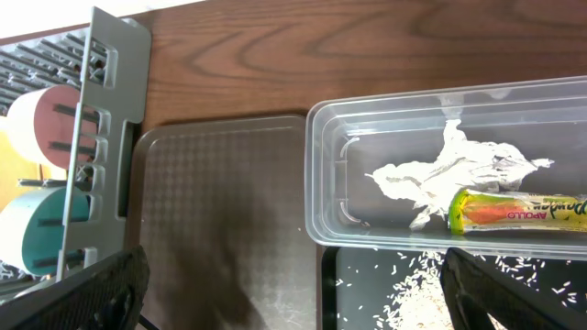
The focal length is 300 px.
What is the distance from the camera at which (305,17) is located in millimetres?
414

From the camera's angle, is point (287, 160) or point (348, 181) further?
point (287, 160)

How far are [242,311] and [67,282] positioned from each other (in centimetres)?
35.1

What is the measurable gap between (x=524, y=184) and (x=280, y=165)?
26.9 cm

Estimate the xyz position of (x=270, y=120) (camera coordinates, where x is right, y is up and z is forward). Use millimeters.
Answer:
(-28, 58, 400)

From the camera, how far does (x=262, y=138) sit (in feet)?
1.33

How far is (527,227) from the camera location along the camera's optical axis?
275mm

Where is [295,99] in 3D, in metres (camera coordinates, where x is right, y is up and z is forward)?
(0.007, 0.086, 0.401)

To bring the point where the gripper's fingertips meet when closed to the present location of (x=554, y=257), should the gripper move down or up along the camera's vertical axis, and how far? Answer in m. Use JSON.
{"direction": "down", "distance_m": 0.033}

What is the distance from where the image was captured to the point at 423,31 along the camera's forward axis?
0.36 m

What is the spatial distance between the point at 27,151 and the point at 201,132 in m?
0.22

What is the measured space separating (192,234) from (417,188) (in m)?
0.30

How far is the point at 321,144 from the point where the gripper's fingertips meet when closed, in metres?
0.20

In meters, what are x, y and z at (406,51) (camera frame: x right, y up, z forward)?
(0.143, 0.138, 0.365)

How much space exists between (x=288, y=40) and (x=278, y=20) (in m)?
0.04

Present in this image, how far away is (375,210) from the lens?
346 mm

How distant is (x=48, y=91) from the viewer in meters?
0.39

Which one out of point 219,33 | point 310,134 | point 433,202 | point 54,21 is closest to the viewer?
point 310,134

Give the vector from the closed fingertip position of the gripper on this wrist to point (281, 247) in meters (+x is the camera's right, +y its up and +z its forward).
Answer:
(-0.012, -0.070, 0.281)

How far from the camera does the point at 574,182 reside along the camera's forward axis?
29.3 centimetres

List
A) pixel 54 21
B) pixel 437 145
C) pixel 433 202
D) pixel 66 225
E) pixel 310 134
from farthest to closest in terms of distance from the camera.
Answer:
pixel 54 21
pixel 66 225
pixel 437 145
pixel 433 202
pixel 310 134

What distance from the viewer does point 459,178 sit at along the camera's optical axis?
0.30 meters

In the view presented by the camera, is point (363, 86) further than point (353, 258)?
Yes

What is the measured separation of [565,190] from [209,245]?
41.0cm

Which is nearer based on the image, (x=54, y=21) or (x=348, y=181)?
(x=348, y=181)

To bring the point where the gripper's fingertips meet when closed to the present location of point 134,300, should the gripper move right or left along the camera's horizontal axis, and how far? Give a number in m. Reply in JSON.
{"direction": "left", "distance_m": 0.047}

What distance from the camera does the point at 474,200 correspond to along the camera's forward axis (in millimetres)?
289
